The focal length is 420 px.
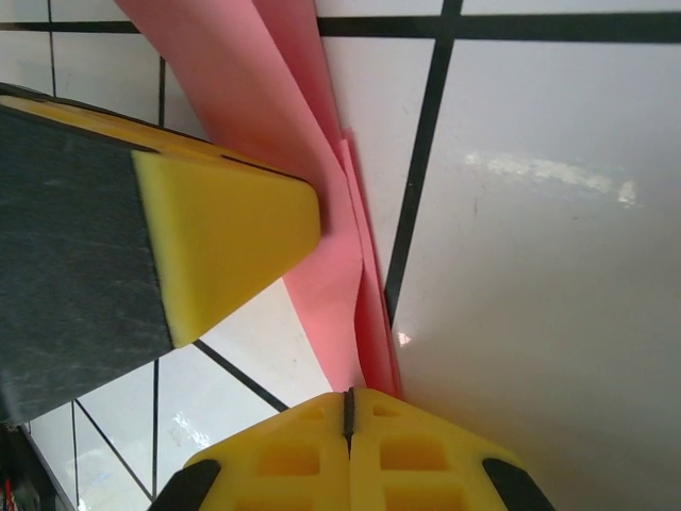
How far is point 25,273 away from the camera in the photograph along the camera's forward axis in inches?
2.69

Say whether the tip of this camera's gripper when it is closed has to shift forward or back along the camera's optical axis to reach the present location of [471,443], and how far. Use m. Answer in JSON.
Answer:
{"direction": "back", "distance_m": 0.026}

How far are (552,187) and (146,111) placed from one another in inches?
5.31

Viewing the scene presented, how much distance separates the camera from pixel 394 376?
9.4cm

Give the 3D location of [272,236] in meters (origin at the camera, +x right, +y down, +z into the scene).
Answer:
(-0.014, -0.005, 0.085)

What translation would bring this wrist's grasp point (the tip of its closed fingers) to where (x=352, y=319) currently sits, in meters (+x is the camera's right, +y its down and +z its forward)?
(0.001, -0.021, 0.003)

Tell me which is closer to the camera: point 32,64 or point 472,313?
point 472,313

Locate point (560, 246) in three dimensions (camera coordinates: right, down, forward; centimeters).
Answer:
(3.6, -0.2, 6.9)

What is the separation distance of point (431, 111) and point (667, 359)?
56mm

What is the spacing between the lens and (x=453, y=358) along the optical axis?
84 millimetres

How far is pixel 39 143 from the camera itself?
63 mm

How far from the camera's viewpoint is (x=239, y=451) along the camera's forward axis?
0.07 m

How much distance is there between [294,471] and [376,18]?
3.44 inches

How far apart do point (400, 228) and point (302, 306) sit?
0.04 meters

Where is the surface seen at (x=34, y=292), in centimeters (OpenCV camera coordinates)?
(-5.1, 0.5, 6.9)

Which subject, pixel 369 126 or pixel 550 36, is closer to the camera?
pixel 550 36

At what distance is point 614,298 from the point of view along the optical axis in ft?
0.21

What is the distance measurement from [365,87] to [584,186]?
0.05 meters

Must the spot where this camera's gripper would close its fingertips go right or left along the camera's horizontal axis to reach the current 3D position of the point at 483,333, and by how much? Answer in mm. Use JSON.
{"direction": "right", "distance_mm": 25}

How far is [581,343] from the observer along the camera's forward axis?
69mm

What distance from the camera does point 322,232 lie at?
0.325ft

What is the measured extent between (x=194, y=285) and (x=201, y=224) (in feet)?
0.04

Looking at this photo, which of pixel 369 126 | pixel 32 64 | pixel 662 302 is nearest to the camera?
pixel 662 302

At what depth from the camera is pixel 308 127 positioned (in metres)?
0.10

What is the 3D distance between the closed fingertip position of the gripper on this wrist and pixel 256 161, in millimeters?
65

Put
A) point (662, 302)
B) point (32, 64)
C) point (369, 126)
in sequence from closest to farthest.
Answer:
point (662, 302) < point (369, 126) < point (32, 64)

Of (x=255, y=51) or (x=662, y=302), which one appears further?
(x=255, y=51)
